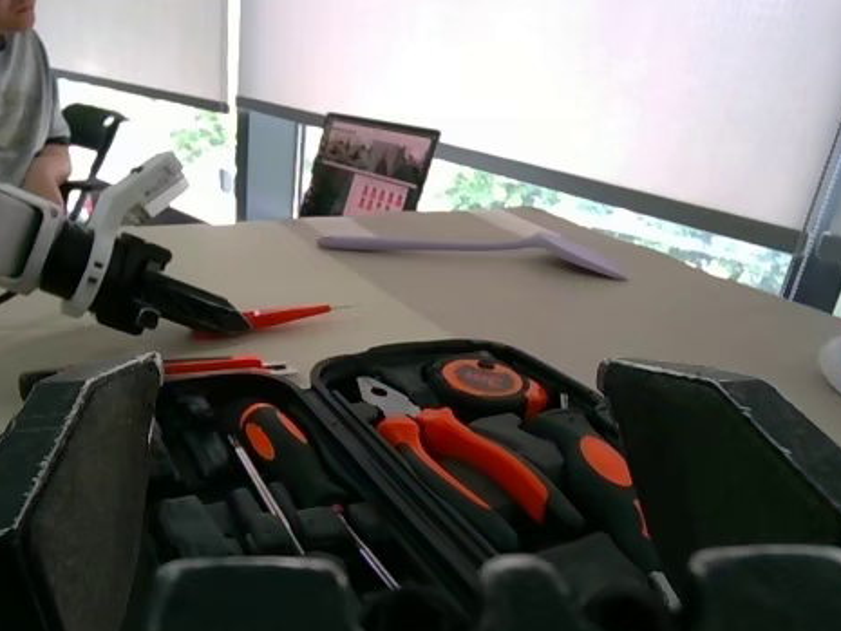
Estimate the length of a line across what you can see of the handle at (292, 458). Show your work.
Physical size ≈ 2.3 cm
Endpoints: (272, 475), (310, 443)
Size in pixels = √((310 - 272)² + (475 - 443)²) = 50 px
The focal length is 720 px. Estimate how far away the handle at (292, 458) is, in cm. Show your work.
Distance from the camera = focal length × physical size / size in pixels = 720 × 2.3 / 50 = 33.1 cm
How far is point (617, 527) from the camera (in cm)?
28.8
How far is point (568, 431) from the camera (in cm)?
35.2
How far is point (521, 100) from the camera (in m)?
1.16
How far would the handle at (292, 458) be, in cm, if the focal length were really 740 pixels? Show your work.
Distance from the camera = focal length × physical size / size in pixels = 740 × 2.3 / 50 = 34.0 cm
